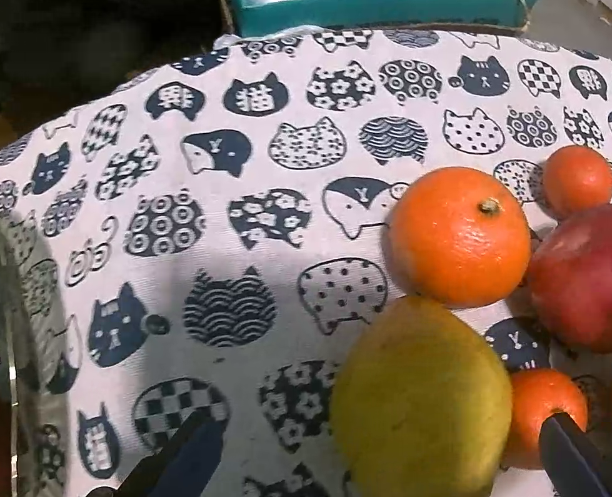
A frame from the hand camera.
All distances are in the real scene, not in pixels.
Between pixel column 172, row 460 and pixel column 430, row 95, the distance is 23.3 cm.
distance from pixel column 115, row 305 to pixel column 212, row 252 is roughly 5.1 cm
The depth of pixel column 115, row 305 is 15.7 cm.
